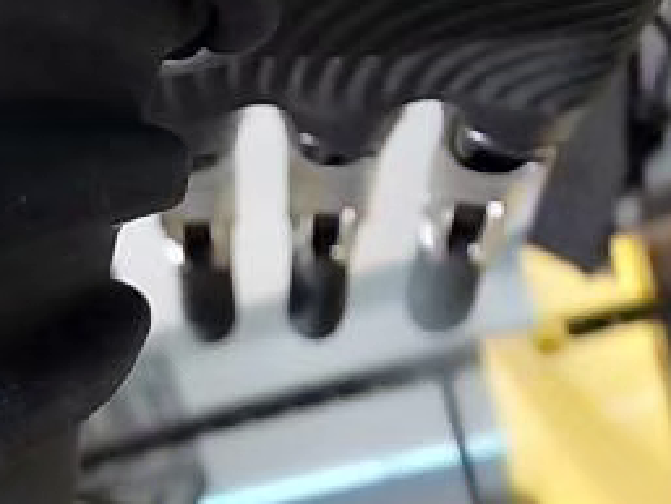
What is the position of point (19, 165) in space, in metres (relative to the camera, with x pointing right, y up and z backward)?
(-0.022, 0.006, -0.056)

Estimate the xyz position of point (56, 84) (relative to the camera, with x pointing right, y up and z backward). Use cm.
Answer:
(-2.0, 1.2, -5.9)

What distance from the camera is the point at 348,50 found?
0.096m

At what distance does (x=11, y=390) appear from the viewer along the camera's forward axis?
0.056 metres

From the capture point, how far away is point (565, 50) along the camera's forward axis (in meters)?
0.096

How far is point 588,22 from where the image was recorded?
0.302ft

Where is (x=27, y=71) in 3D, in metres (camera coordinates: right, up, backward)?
(-0.021, 0.012, -0.056)

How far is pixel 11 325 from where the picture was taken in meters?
0.059

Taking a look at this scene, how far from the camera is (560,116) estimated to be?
110mm

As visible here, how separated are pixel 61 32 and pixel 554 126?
0.074 meters

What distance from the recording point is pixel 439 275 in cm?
16.1

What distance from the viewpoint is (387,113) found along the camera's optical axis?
11.2 cm

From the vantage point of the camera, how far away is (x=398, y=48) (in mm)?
96
